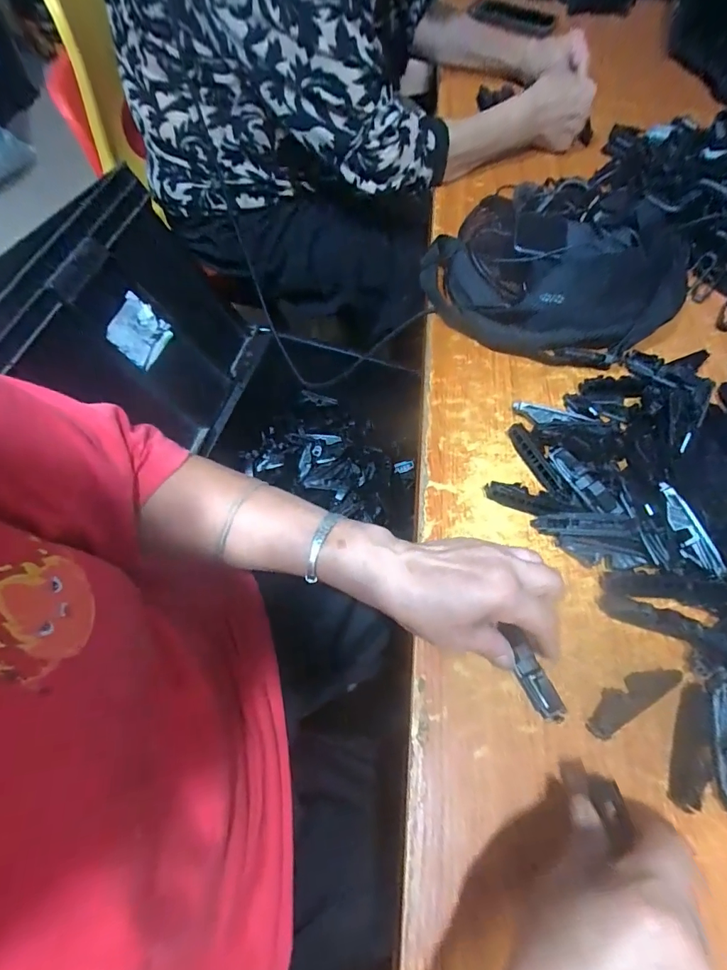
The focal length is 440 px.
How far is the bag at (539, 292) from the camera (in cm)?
49.7
